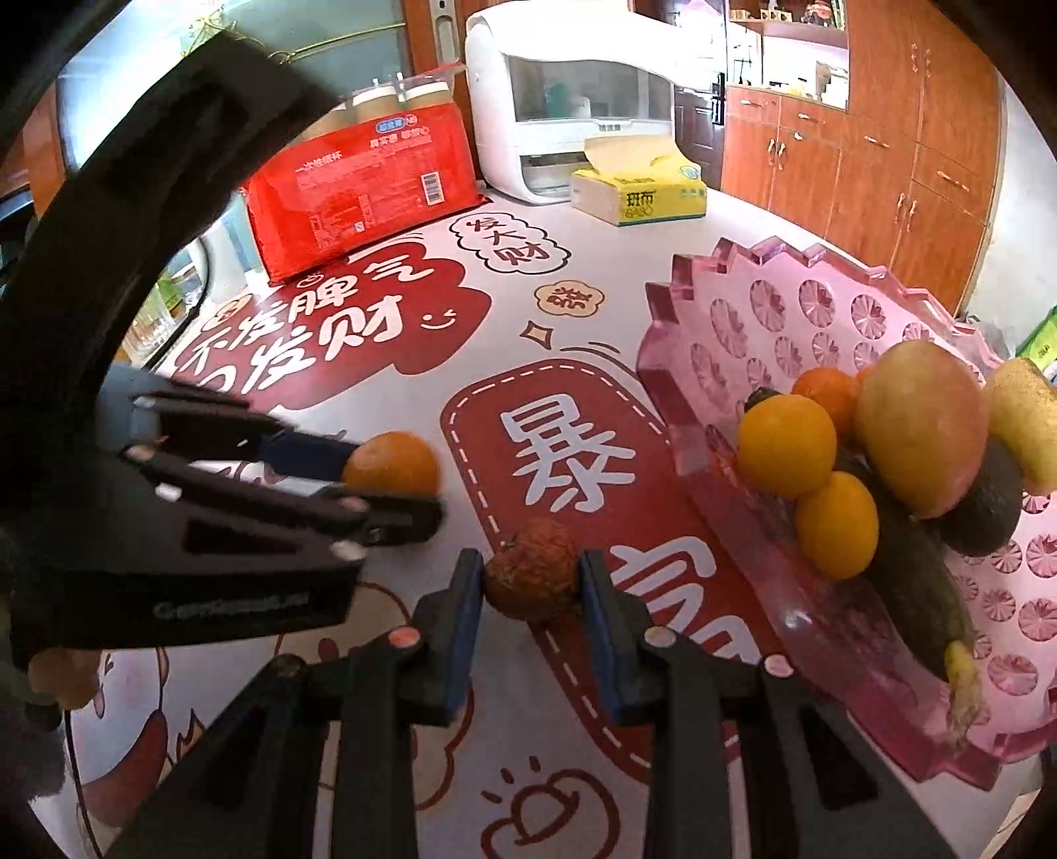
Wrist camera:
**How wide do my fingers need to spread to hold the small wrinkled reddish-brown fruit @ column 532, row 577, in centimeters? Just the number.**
2.7

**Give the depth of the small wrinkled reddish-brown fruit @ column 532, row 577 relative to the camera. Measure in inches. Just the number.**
4.2

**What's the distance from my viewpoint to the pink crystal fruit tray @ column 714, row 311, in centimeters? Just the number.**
15.6

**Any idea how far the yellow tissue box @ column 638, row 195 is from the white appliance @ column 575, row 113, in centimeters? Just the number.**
14.5

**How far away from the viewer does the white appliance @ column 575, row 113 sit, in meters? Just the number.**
0.344

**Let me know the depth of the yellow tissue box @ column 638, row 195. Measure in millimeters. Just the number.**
342

